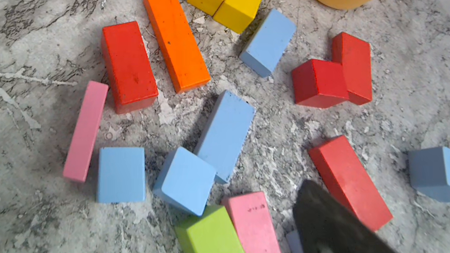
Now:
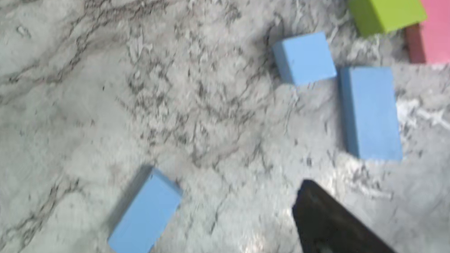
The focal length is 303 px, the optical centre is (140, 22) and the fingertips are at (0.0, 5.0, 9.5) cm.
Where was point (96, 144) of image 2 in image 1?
out of view
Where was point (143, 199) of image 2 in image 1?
out of view
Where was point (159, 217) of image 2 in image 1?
out of view
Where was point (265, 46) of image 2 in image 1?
out of view
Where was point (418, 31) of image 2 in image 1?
out of view
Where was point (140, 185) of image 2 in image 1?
out of view
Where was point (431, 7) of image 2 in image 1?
[250, 237]
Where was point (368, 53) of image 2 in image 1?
out of view
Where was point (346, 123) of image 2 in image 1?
out of view
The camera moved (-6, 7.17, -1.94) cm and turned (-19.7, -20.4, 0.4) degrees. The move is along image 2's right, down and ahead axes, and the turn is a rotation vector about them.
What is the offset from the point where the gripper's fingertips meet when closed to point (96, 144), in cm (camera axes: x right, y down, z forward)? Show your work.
Same point in image 1: out of view, so can't triangulate
Estimated depth ≈ 24.7 cm
Right of the camera ≈ -3.6 cm
Down from the camera ≈ 9.3 cm
Offset = (right, down, depth) − fingertips = (-3.6, 9.3, 24.7) − (0.0, 5.0, 9.5) = (-3.6, 4.3, 15.2) cm
Between the fingers? no
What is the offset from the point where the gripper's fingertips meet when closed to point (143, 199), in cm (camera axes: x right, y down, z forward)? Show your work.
Same point in image 1: out of view, so can't triangulate
Estimated depth ≈ 22.2 cm
Right of the camera ≈ 0.2 cm
Down from the camera ≈ 12.2 cm
Offset = (right, down, depth) − fingertips = (0.2, 12.2, 22.2) − (0.0, 5.0, 9.5) = (0.2, 7.2, 12.7) cm
Between the fingers? no
